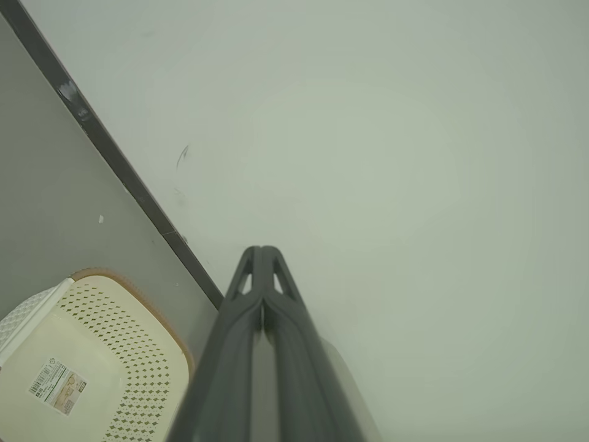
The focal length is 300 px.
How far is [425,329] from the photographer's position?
31.81 inches

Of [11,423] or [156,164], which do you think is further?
[156,164]

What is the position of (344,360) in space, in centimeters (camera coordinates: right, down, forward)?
(15.0, 42.5, 93.0)

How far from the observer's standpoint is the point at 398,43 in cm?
44.9

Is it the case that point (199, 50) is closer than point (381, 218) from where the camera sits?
Yes

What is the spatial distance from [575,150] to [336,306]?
0.568 m

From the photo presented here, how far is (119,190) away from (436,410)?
1.194 meters

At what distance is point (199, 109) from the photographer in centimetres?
53.2

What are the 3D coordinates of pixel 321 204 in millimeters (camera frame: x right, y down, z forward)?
(55, -32, 626)

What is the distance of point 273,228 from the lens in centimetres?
67.3

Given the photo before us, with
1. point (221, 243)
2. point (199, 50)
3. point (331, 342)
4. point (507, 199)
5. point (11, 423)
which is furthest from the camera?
point (331, 342)

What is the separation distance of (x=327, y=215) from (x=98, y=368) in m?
0.510

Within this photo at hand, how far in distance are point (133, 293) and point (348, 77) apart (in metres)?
0.475

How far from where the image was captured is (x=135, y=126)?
22.12 inches

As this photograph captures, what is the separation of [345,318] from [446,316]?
0.248 m

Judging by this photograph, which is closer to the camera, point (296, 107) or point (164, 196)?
point (296, 107)

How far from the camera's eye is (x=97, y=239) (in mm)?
541

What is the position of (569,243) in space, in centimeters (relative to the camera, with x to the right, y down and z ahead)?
(53.1, 4.3, 60.0)

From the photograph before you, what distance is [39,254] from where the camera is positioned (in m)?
0.435

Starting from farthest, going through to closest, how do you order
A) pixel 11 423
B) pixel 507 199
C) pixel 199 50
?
pixel 507 199 > pixel 199 50 > pixel 11 423

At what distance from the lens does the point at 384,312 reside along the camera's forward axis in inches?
30.97

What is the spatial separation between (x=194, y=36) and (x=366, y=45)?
275 mm

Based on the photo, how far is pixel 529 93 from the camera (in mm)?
462
